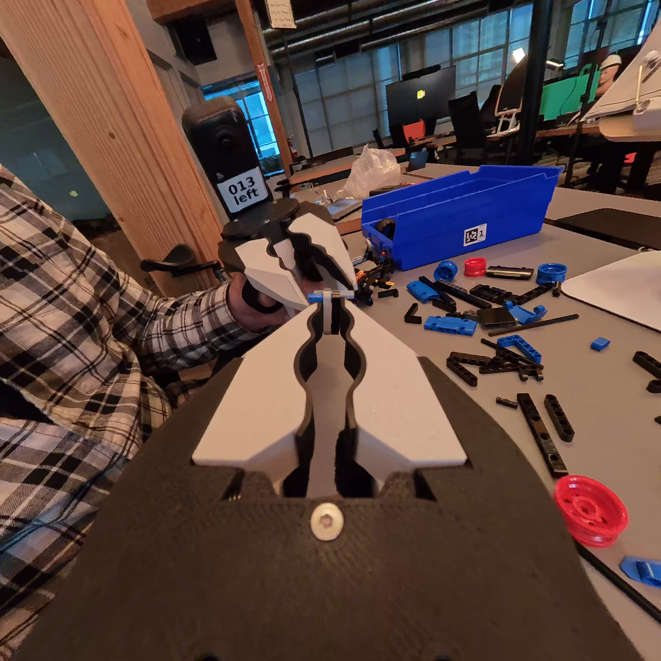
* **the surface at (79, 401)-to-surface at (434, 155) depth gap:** 4.29 m
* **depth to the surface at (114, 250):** 2.59 m
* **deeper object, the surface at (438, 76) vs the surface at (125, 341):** the surface at (438, 76)
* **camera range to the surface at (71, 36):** 0.48 m
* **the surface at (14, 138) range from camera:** 2.45 m
